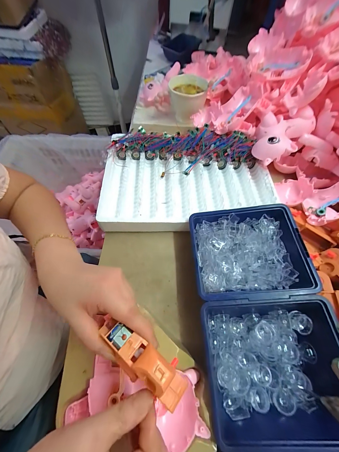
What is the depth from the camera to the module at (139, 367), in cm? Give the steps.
Opposite edges: (101, 326), (182, 396)
Real size across the line of sight ≈ 9.3 cm
Apparent size = √((182 − 101)² + (396 − 326)²) = 107 px
Focal length ≈ 190 px
Depth = focal length × real size ÷ apparent size = 190 × 9.3 ÷ 107 = 16.5 cm
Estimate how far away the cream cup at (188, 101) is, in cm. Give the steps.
Opposite edges: (188, 73), (188, 122)
Real size across the line of sight ≈ 13.3 cm
Apparent size = 122 − 73 = 49 px
Depth = focal length × real size ÷ apparent size = 190 × 13.3 ÷ 49 = 51.6 cm
